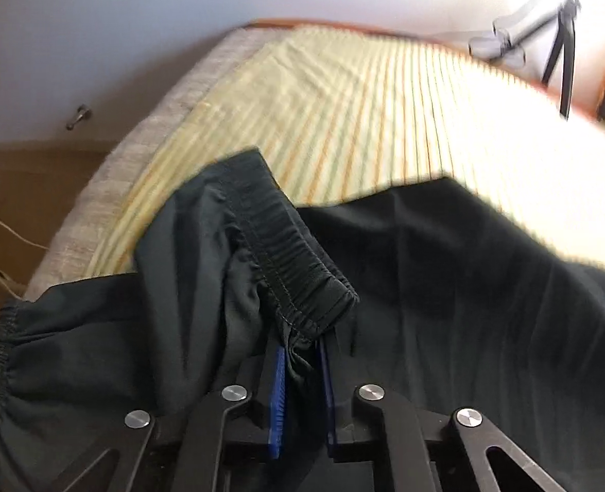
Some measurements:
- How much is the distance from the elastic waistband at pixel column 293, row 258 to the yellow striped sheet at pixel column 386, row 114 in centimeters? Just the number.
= 15.2
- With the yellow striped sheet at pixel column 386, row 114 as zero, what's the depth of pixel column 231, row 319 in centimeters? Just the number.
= -10.2
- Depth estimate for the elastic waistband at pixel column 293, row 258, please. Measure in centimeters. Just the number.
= 11.8
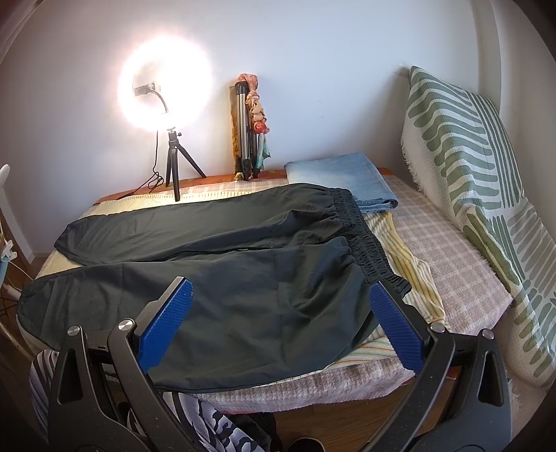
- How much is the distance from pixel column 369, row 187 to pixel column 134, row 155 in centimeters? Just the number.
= 74.8
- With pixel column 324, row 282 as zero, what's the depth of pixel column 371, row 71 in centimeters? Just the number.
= 23.4
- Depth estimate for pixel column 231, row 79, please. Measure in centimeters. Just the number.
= 51.7
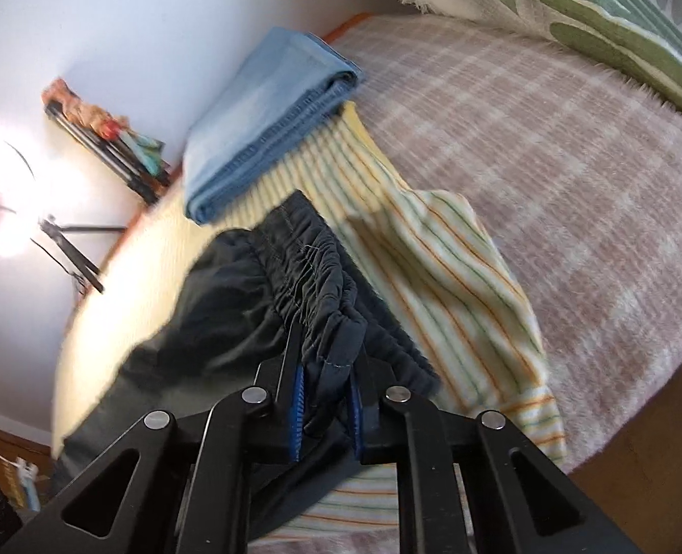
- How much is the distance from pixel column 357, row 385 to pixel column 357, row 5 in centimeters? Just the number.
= 64.8
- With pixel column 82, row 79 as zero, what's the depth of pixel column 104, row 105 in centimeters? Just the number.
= 6.2
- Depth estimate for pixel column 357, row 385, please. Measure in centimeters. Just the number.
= 8.9
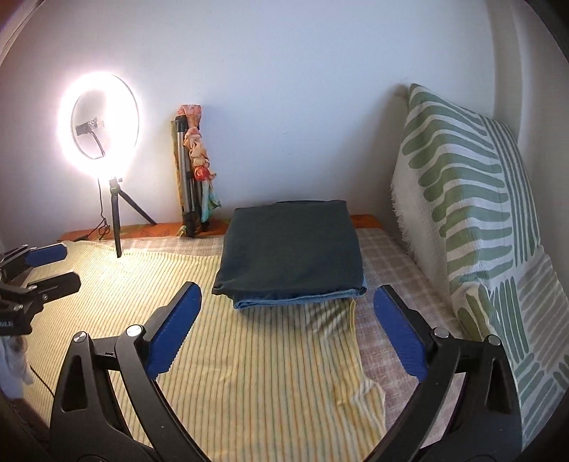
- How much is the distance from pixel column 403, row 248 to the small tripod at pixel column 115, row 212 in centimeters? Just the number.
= 74.3
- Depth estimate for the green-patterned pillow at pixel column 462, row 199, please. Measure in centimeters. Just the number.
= 34.1
